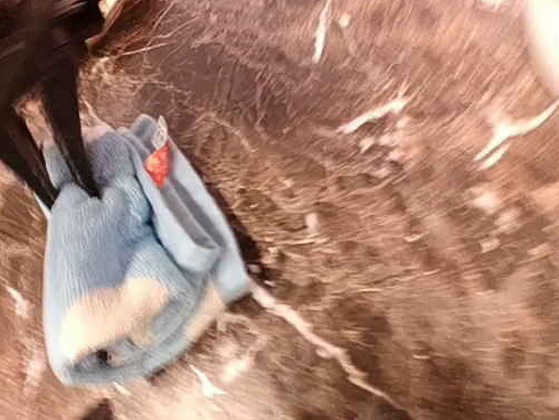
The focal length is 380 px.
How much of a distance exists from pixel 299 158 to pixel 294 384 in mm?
103

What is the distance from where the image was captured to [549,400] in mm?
110

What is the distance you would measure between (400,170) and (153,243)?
0.370 ft

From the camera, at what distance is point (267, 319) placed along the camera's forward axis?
158 mm

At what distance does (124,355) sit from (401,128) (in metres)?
0.157

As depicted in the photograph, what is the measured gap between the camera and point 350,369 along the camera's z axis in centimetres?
14.0

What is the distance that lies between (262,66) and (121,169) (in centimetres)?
10.2

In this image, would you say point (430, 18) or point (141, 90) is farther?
point (141, 90)

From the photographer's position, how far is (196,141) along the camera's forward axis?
20.8 cm

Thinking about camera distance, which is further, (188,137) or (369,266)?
(188,137)

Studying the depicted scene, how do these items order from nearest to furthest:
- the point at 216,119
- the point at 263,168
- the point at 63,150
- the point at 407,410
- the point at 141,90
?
the point at 407,410, the point at 63,150, the point at 263,168, the point at 216,119, the point at 141,90

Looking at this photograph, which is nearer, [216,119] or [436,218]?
[436,218]

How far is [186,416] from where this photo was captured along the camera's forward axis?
0.491 ft

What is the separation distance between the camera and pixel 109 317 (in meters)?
0.124

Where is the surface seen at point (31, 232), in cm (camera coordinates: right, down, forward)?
(-17.2, 1.4, 22.8)

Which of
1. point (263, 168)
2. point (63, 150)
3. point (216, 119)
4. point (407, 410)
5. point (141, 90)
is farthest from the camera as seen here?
point (141, 90)

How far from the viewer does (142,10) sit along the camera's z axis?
0.295m

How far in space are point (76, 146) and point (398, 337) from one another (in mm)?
158

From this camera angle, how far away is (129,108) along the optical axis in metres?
0.242

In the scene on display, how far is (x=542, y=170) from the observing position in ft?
0.474

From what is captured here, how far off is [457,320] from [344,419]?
58mm

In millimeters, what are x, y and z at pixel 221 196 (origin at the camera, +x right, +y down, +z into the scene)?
(-29, -7, 189)

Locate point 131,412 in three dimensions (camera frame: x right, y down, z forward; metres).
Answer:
(-0.070, 0.098, 0.157)
